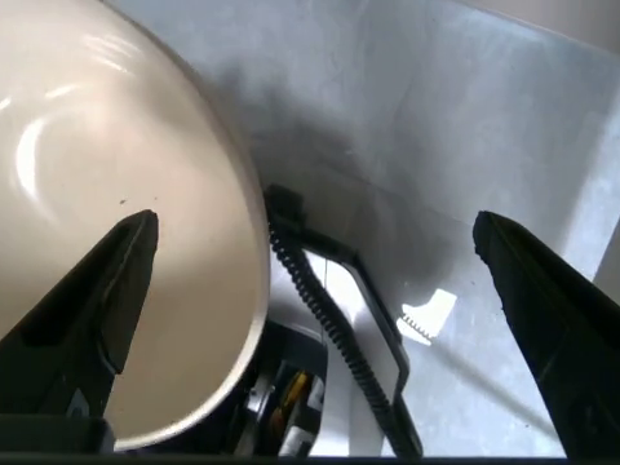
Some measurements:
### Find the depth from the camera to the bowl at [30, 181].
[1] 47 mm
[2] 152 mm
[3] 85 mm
[2] 152 mm

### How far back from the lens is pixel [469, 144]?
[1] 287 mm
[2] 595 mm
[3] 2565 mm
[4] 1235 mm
[2] 595 mm

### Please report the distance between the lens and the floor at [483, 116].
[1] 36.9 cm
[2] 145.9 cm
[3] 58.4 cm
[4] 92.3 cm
[3] 58.4 cm

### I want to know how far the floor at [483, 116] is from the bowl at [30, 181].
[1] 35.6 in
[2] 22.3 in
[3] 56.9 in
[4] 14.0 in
[2] 22.3 in

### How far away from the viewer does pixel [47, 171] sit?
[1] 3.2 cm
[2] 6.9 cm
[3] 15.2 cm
[3] 15.2 cm

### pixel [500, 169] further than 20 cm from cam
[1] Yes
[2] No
[1] Yes

